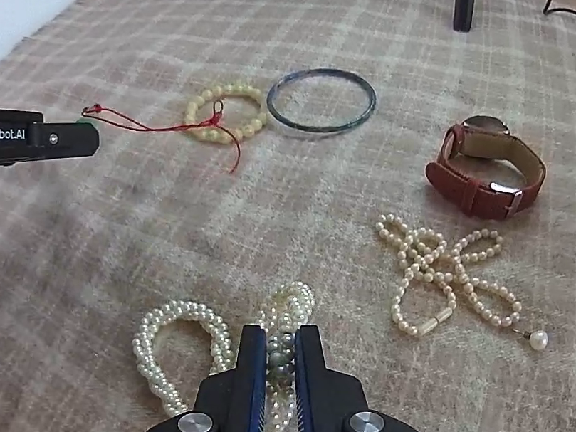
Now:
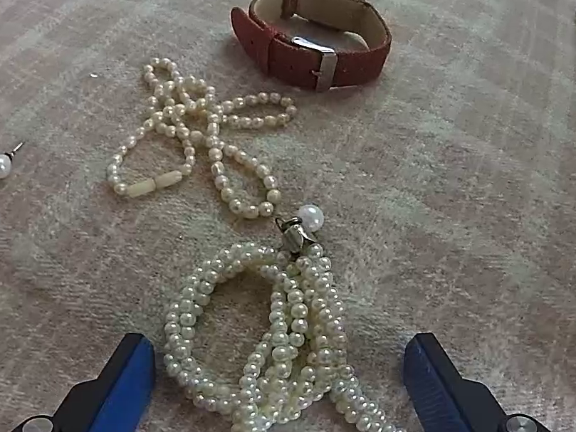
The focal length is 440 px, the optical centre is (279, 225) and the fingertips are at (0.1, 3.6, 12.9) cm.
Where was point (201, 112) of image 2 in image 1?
[445, 257]
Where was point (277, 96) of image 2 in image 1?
[486, 231]
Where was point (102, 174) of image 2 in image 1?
[387, 322]
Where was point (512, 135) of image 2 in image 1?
out of view
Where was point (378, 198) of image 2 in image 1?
[573, 290]
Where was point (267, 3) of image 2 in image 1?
[447, 152]
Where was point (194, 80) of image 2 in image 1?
[424, 231]
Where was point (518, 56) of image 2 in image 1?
out of view
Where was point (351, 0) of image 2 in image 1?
[503, 137]
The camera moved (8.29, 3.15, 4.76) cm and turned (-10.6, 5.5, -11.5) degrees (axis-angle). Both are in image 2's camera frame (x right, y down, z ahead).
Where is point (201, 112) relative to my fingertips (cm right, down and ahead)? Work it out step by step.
In image 1: (445, 257)
Lens distortion: small
Corrected for the turn = (445, 257) rotated by (10.6, -5.5, 11.5) degrees = (397, 203)
Parallax in x = 397 - 201 = 196 px
Pixels from centre = 397 - 279 = 118 px
Depth = (focal length * move right - pixels from centre * move ahead) / parallax = (440 * 8.29 - 118 * 4.76) / 196 = (3647.6 - 561.68) / 196 = 3085.92 / 196 = 15.7 cm
Right of the camera: about -2.9 cm
Down from the camera: about -4.2 cm
Offset = (right, down, depth) - fingertips = (-2.9, -4.2, 15.7) - (0.1, 3.6, 12.9) = (-3.0, -7.8, 2.8) cm
If I closed now, would that point be between the fingertips? no
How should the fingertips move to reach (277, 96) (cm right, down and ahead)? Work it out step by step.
In image 1: (486, 231)
Lens distortion: too large to triangulate
Depth: about 15.5 cm
Right of the camera: about -0.1 cm
Down from the camera: about -4.7 cm
Offset = (right, down, depth) - fingertips = (-0.1, -4.7, 15.5) - (0.1, 3.6, 12.9) = (-0.2, -8.3, 2.6) cm
If I closed now, would that point be between the fingertips? no
